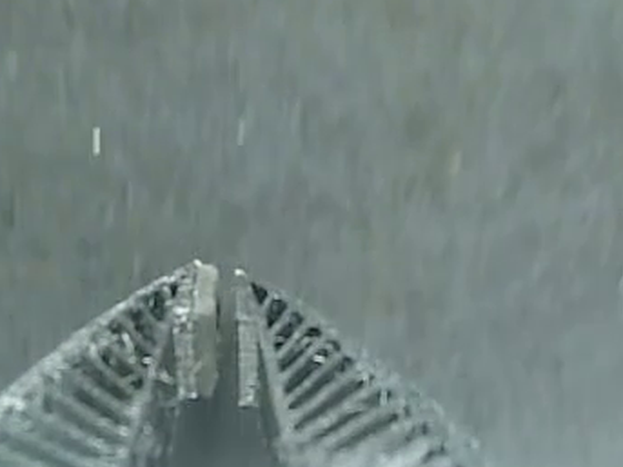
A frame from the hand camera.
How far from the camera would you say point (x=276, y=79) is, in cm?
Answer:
Roughly 13.8 cm.
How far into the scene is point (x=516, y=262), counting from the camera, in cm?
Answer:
14.3 cm, roughly.
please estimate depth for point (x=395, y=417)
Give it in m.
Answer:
0.104 m.
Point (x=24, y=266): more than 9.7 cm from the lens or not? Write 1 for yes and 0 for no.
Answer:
1
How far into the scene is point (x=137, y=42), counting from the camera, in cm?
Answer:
Depth: 13.6 cm.
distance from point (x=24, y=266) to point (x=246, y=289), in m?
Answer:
Approximately 0.037 m.
